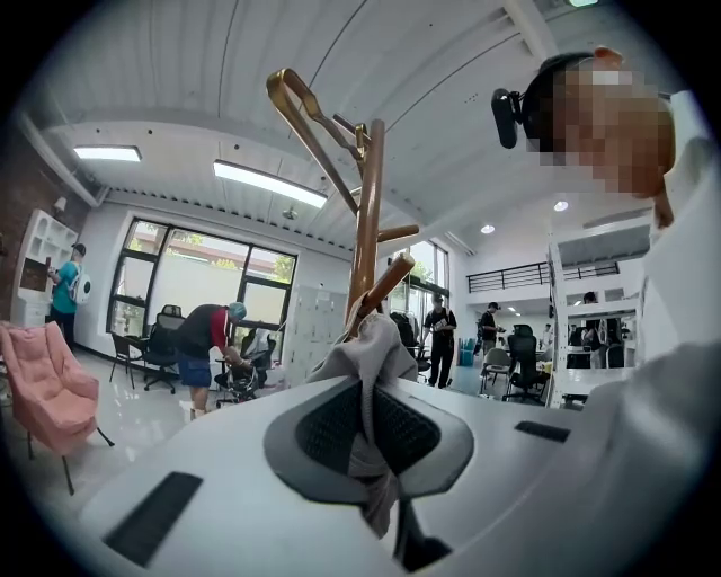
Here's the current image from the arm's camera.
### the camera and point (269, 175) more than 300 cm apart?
No.

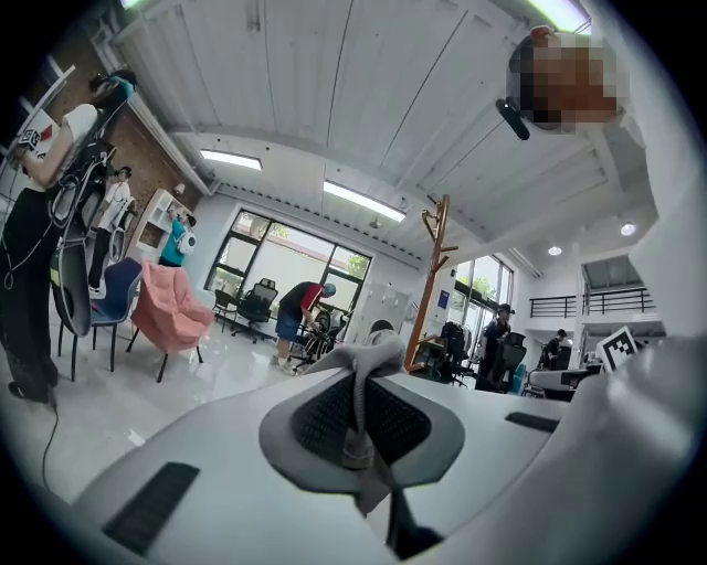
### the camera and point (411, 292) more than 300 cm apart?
Yes.

